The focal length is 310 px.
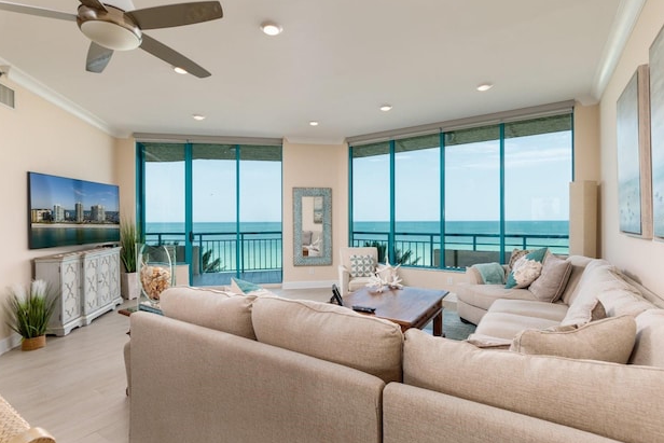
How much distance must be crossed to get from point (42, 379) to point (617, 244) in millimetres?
5199

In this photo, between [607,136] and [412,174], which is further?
[412,174]

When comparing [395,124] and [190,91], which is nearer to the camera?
[190,91]

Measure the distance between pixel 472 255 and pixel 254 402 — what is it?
4645 millimetres

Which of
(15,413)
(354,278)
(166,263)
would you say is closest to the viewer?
(15,413)

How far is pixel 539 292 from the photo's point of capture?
317 centimetres

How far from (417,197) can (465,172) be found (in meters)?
0.86

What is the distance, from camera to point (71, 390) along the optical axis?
95.5 inches

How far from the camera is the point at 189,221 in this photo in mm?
5633

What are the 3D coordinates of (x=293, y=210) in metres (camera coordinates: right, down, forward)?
(-0.71, -0.20, 5.83)

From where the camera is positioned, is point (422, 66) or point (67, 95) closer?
point (422, 66)

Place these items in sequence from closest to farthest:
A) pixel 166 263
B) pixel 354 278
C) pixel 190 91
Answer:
1. pixel 166 263
2. pixel 190 91
3. pixel 354 278

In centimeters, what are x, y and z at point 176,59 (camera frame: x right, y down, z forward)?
(-103, -107, 207)

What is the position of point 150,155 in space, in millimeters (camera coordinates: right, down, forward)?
(-3211, -1164, 5551)

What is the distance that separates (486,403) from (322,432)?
0.55 meters

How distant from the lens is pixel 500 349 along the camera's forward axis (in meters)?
1.08

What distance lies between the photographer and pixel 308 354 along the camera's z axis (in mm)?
1241

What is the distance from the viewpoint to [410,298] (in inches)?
128

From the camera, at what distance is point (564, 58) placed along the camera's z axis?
9.67 feet

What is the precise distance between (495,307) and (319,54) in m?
2.85

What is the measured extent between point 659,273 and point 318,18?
9.28 feet

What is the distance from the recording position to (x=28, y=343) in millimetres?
3154

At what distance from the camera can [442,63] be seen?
2991 millimetres
